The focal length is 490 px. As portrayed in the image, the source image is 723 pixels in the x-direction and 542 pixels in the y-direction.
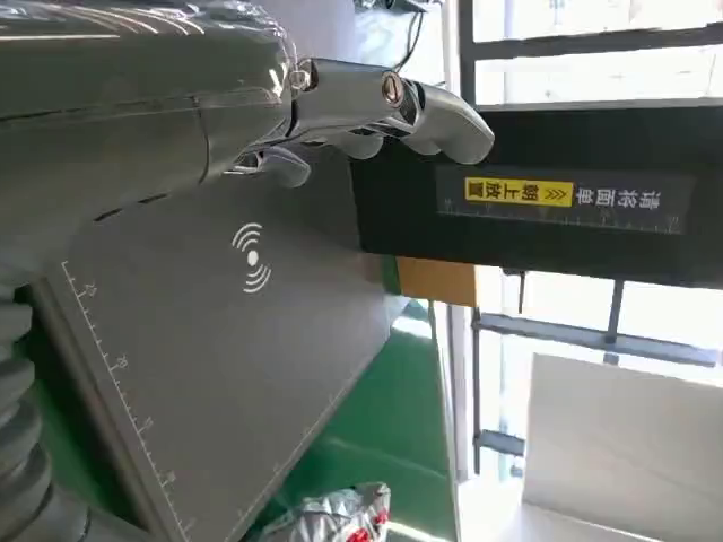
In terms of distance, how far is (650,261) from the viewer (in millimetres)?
398

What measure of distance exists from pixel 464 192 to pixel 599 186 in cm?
11.8

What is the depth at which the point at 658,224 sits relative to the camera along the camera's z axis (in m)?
0.384

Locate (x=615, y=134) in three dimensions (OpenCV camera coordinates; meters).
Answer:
(0.200, -0.107, 0.375)

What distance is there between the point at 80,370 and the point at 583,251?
39.0cm

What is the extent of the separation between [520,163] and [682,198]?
129 mm

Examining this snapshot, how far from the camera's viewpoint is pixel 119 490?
300 mm

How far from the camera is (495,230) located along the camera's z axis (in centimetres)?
46.0

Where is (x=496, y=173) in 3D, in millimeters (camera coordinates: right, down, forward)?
(123, -89, 437)

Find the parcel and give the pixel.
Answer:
(336,514)

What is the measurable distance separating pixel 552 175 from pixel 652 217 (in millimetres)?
85

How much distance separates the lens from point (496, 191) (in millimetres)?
444

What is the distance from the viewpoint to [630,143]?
372mm

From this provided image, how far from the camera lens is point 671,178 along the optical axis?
0.367m

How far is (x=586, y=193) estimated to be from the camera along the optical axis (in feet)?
1.322
